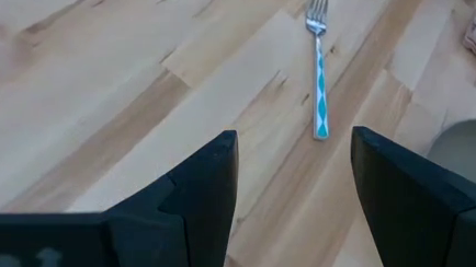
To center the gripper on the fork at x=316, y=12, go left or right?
right

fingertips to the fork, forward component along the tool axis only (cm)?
32

